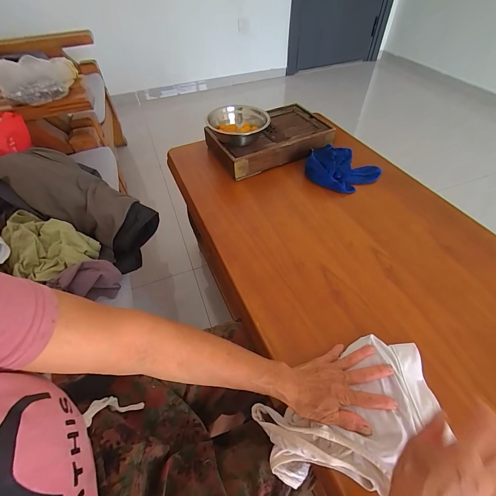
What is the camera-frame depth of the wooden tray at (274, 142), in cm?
77.4
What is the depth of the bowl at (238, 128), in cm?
73.0
